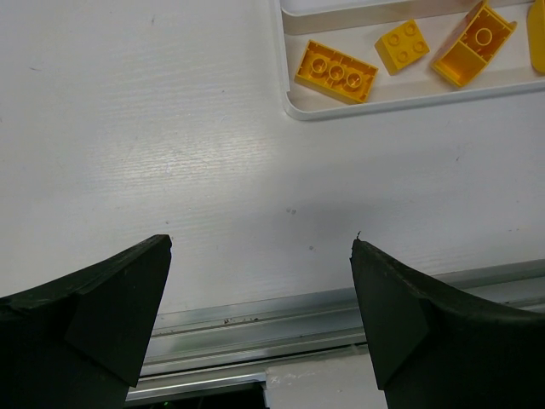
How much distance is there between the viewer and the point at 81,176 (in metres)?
0.310

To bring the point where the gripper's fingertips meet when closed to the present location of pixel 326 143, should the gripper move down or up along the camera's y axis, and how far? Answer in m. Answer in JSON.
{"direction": "up", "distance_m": 0.076}

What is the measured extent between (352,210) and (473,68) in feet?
0.503

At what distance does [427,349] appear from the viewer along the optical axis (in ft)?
0.252

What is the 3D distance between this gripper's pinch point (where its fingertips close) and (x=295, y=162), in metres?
0.175

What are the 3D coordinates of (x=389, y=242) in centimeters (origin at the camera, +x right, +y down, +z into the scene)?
(11.3, 3.4, 32.3)

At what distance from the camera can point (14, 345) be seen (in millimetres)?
61

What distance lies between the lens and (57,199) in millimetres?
313

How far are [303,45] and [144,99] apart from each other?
0.152 meters

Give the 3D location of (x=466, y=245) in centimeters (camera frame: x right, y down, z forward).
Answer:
(18.9, 3.7, 32.4)

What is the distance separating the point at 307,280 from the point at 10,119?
0.315m

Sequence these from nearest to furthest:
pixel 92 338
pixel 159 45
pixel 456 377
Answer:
1. pixel 456 377
2. pixel 92 338
3. pixel 159 45

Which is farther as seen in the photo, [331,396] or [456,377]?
[331,396]

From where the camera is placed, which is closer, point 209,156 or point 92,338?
point 92,338

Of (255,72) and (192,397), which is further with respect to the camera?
(192,397)

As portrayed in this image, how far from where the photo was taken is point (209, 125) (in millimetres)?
307

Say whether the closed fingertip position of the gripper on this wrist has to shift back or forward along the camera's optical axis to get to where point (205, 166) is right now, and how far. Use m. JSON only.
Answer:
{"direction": "forward", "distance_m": 0.162}

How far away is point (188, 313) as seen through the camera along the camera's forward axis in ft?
1.084

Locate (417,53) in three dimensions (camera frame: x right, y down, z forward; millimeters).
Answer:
(123, -131, 282)

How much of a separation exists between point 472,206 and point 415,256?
0.072 meters

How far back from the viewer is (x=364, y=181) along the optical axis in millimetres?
315

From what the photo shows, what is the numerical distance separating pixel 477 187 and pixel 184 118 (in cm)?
28.4

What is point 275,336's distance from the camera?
33.8 cm

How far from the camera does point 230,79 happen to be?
11.90 inches

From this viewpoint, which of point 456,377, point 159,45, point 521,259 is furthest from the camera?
point 521,259

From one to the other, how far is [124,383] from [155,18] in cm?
29.9

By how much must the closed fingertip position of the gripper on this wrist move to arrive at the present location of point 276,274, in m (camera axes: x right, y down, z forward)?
(0.010, 0.048, 0.175)
